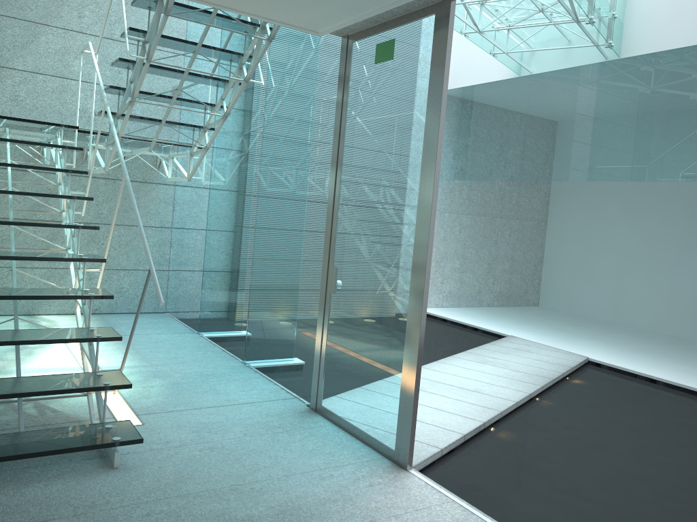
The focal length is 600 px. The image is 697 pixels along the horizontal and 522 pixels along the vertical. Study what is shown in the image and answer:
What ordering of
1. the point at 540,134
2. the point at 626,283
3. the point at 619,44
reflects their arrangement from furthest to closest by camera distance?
the point at 626,283 → the point at 540,134 → the point at 619,44

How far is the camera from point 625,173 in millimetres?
5176

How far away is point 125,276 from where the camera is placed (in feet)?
18.0

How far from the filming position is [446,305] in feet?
25.3

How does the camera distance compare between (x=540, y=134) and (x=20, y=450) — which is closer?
(x=20, y=450)

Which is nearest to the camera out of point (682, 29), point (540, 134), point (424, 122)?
point (424, 122)

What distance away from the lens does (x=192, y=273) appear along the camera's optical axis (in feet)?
16.8

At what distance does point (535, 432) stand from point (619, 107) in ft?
10.4

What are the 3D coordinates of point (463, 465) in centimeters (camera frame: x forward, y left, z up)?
(288, -55, -108)

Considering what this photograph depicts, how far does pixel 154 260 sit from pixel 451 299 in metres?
3.82

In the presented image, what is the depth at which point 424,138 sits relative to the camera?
8.69ft

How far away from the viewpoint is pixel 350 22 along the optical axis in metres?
2.84

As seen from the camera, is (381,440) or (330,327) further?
(330,327)

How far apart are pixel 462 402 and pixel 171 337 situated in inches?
92.5

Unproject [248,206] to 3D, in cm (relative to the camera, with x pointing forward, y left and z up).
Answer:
(421, 70, 24)

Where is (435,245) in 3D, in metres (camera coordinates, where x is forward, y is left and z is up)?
(7.51, -1.08, -0.07)

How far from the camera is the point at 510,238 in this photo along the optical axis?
8.24 metres

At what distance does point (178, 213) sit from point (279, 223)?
6.74ft

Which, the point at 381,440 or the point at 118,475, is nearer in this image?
the point at 118,475

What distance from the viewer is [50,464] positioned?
7.85 feet

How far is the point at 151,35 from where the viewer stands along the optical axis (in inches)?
138

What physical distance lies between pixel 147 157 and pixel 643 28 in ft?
14.7

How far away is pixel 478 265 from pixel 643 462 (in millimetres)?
4893
